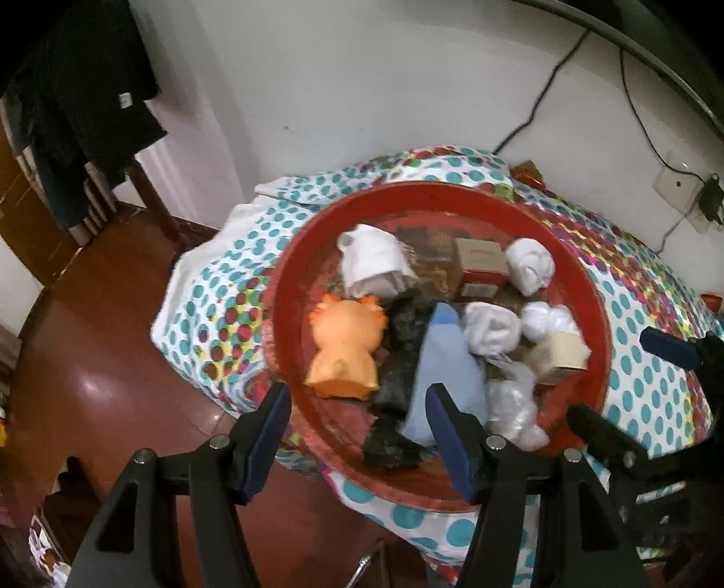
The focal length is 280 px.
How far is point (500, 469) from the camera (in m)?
0.060
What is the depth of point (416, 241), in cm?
29.3
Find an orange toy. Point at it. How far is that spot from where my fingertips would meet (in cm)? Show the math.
Where the fingertips would meet: pixel (356, 385), depth ≈ 13.1 cm
Orange toy: pixel (345, 327), depth ≈ 19.5 cm
Forward = object depth − fingertip depth = 19.5 − 13.1 = 6.4 cm
Right of the fingertips ≈ -0.8 cm
Down from the fingertips ≈ -2.4 cm
Straight-line distance = √(forward² + right² + down²) = √(6.4² + (-0.8)² + (-2.4)²) = 6.9 cm
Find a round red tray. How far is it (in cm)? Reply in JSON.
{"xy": [426, 215], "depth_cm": 31.4}
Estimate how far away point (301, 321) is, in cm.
24.6
